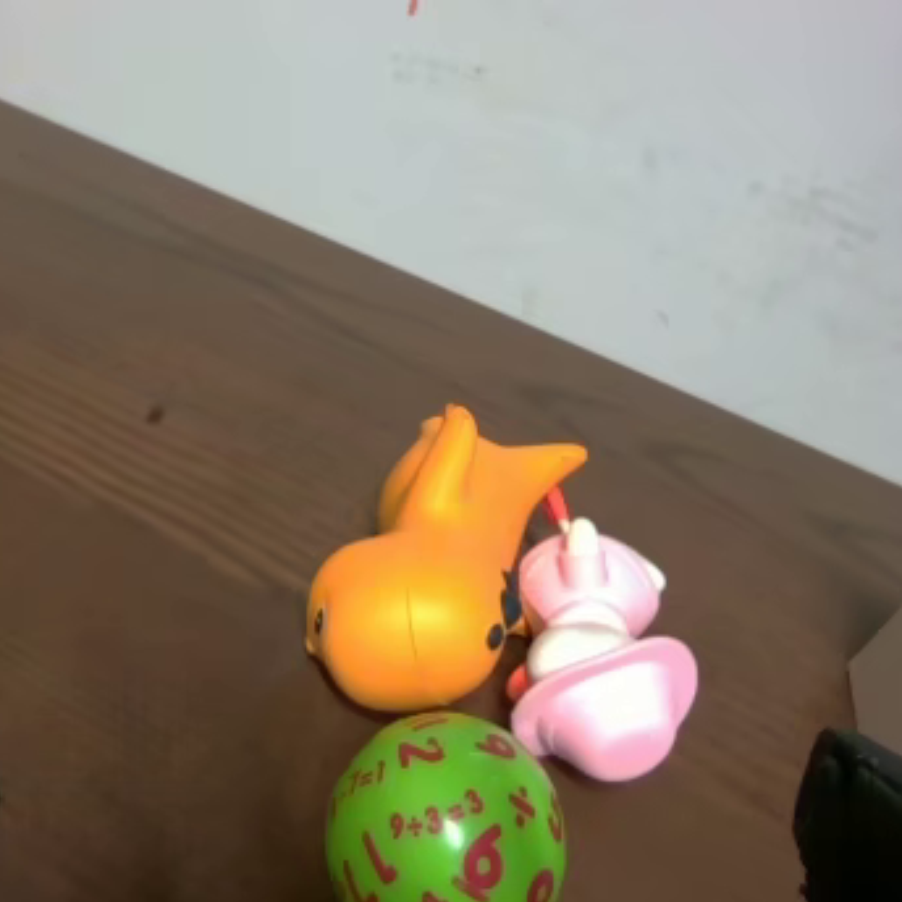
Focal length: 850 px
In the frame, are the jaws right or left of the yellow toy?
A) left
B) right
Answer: A
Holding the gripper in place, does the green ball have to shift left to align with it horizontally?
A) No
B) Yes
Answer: B
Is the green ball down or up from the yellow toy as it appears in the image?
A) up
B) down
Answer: B
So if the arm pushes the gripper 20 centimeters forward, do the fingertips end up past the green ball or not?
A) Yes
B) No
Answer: A
